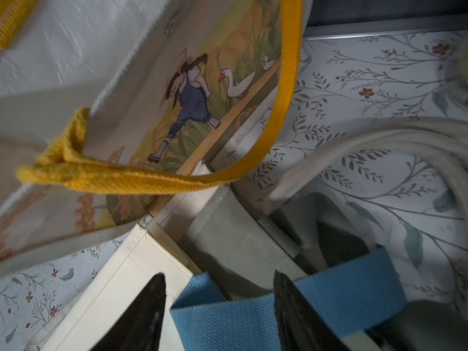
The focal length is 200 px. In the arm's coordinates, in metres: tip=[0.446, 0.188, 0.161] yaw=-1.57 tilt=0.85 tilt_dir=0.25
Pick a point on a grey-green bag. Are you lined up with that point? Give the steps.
Grey-green bag: at (231, 243)
Where the gripper would land, going straight down: (249, 268)
Error right in the image ≈ -0.016 m
Error up in the image ≈ 0.020 m
Image right, in the arm's axes = (cos(yaw), sin(yaw)) = (cos(-1.57), sin(-1.57)) = (0.001, -1.000)
Image up, in the arm's axes = (-sin(yaw), cos(yaw)) = (1.000, 0.001)
Move = error right * image right + error up * image up = -0.016 * (0.001, -1.000) + 0.020 * (1.000, 0.001) = (0.020, 0.016) m
Target = tip + move = (0.446, 0.188) + (0.020, 0.016) = (0.466, 0.204) m
Distance to move = sqrt(0.020^2 + 0.016^2) = 0.026 m
Lined up (within 0.02 m)? 0.026 >= 0.02, so no
